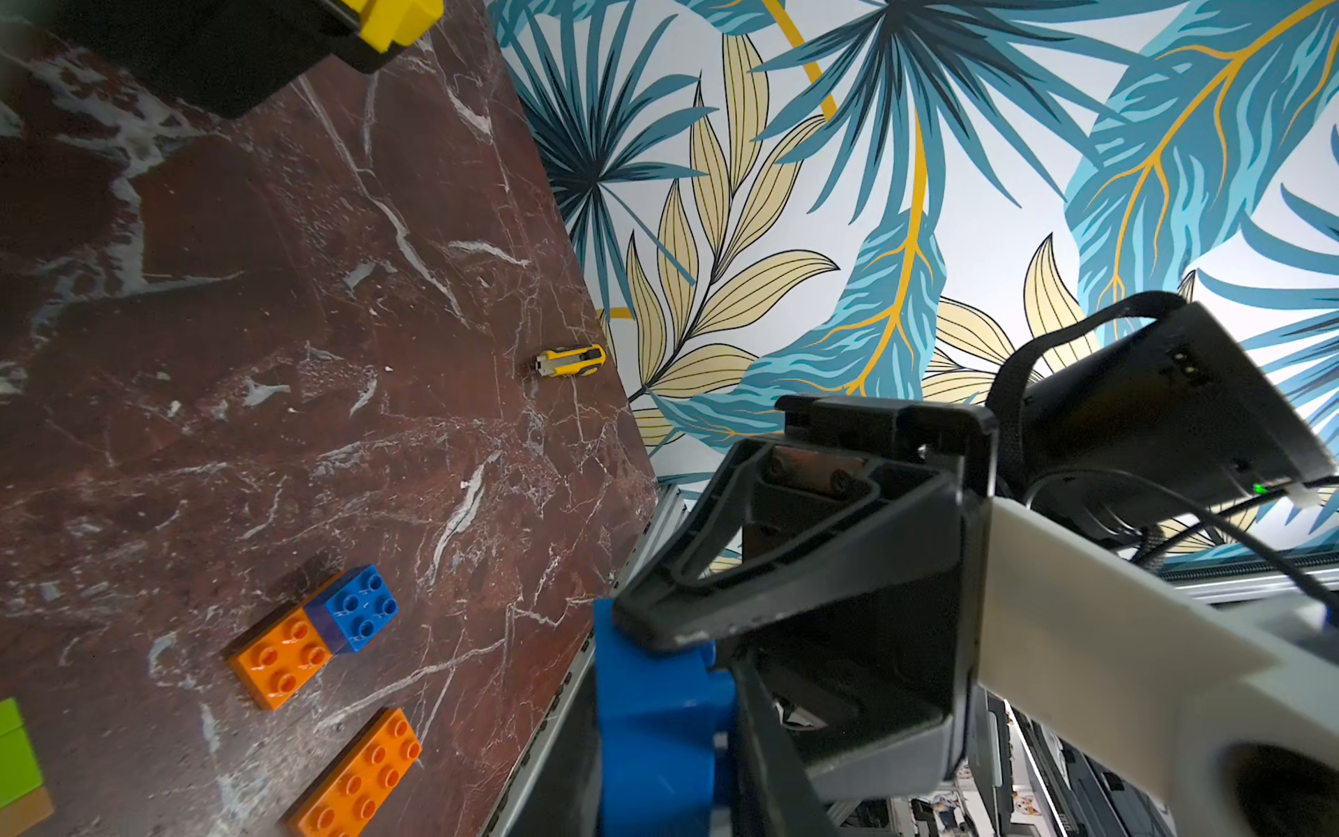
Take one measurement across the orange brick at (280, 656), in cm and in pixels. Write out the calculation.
Real span ≈ 3.1 cm
Edges: (263, 634), (303, 685)
Span in pixels = √((303 - 263)² + (685 - 634)²) = 65 px
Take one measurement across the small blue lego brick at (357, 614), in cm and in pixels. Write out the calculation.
Real span ≈ 3.5 cm
Edges: (333, 582), (373, 636)
Span in pixels = √((373 - 333)² + (636 - 582)²) = 67 px
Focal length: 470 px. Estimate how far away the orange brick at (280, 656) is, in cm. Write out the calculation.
Distance from the camera = focal length · real span / span in pixels = 470 · 3.1 / 65 = 22.4 cm
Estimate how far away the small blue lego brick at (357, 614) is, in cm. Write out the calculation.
Distance from the camera = focal length · real span / span in pixels = 470 · 3.5 / 67 = 24.6 cm
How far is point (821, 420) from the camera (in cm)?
15.4
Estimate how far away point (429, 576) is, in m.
0.337
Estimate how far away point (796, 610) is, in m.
0.095
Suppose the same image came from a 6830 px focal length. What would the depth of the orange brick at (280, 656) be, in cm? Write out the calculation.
Distance from the camera = focal length · real span / span in pixels = 6830 · 3.1 / 65 = 325.7 cm
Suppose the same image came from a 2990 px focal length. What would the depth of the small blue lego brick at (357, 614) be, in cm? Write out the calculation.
Distance from the camera = focal length · real span / span in pixels = 2990 · 3.5 / 67 = 156.2 cm
